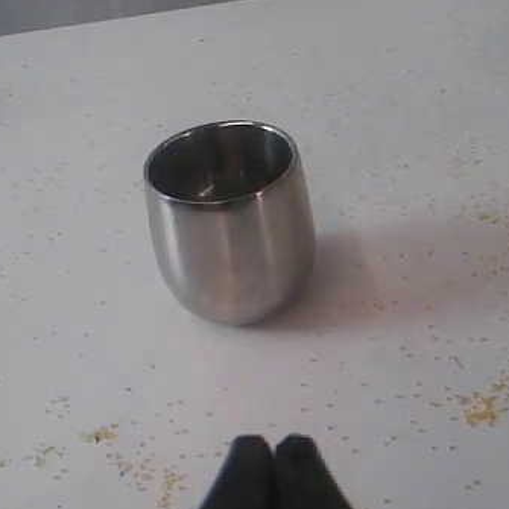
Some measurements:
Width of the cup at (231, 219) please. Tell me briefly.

The true width of the cup at (231, 219) is 7 centimetres.

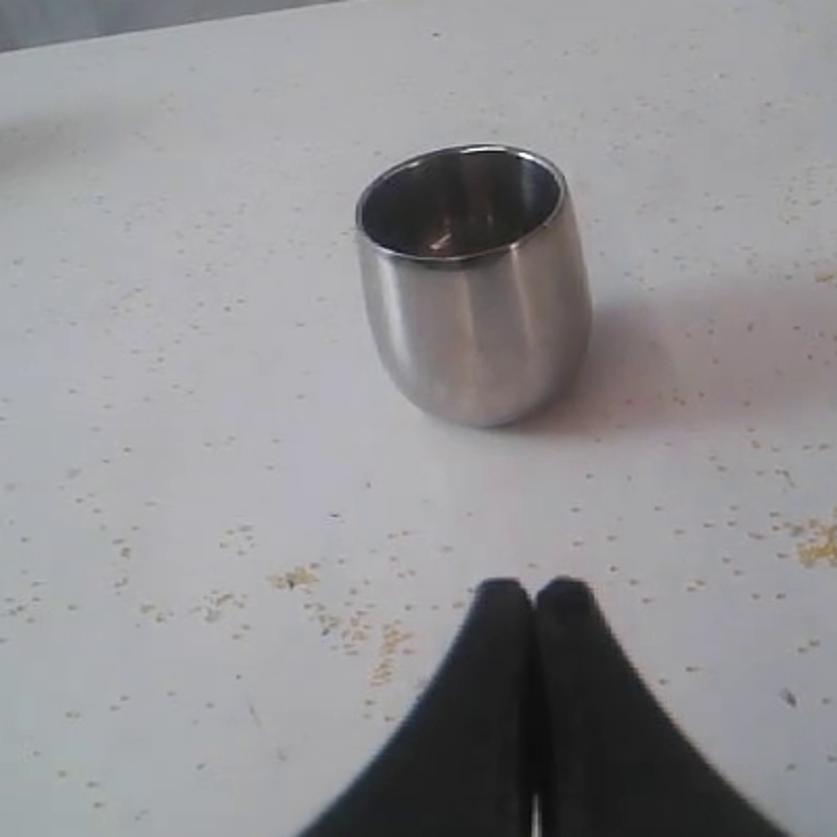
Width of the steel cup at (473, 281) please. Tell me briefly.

The true width of the steel cup at (473, 281) is 7 centimetres.

